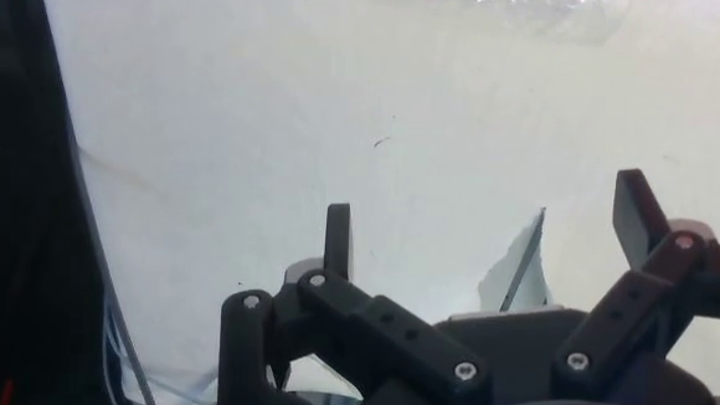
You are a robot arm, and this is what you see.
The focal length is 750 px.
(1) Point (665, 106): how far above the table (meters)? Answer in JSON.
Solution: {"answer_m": 0.000}
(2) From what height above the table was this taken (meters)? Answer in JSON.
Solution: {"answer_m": 0.464}
